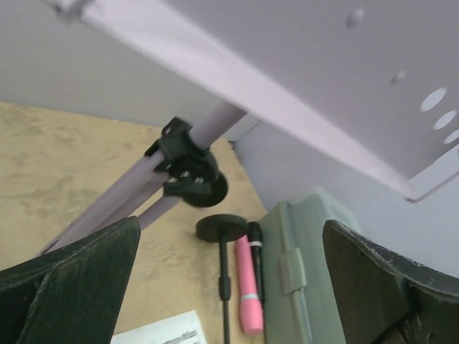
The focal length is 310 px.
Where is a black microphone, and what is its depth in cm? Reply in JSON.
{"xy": [255, 234], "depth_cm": 76.3}
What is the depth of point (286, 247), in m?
0.692
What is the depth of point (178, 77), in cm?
67.0
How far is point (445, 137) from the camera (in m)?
0.283
